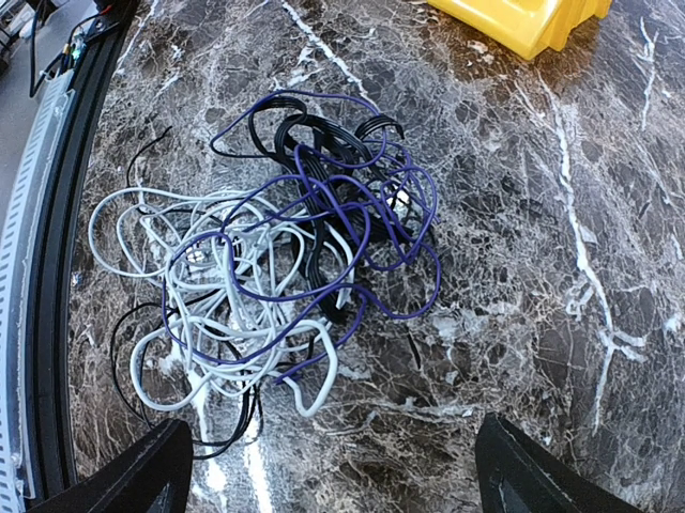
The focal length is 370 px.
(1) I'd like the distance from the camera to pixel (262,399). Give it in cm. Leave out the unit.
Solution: 17.3
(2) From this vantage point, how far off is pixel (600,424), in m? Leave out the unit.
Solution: 0.135
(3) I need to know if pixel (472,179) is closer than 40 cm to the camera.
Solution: yes
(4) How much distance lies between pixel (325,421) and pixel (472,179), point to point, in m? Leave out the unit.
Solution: 0.149
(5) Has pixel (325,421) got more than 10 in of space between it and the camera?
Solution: no
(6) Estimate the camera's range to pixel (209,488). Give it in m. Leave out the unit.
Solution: 0.161
